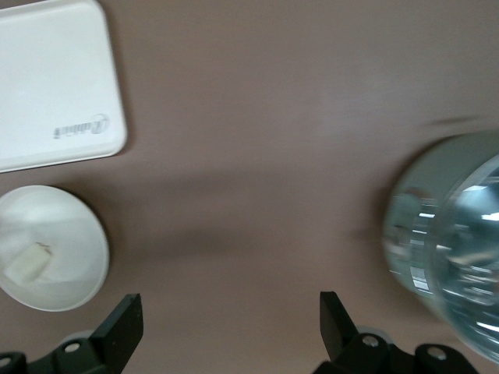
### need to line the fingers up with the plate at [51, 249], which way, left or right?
Left.

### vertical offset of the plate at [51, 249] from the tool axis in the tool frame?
7.3 centimetres down.

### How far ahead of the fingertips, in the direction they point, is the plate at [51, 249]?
30.6 centimetres.

